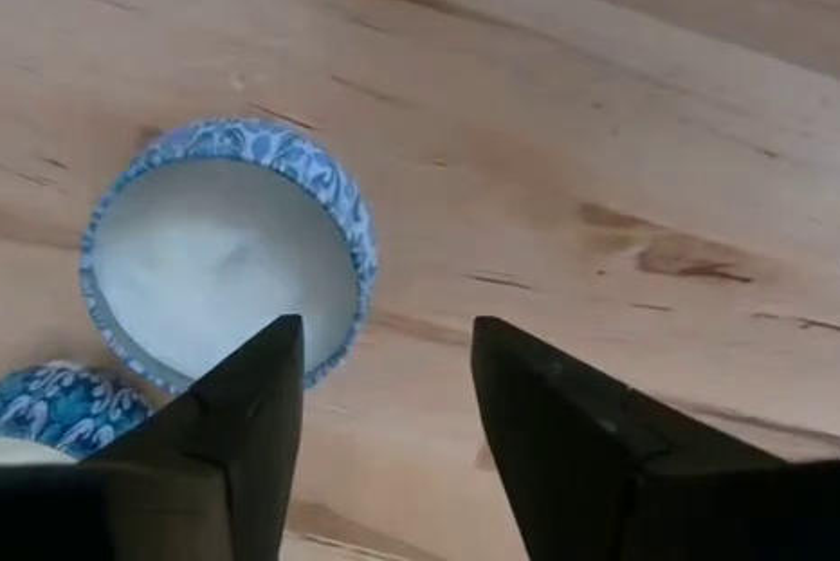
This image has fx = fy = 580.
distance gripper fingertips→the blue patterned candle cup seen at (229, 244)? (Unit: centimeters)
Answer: 4.2 centimetres.
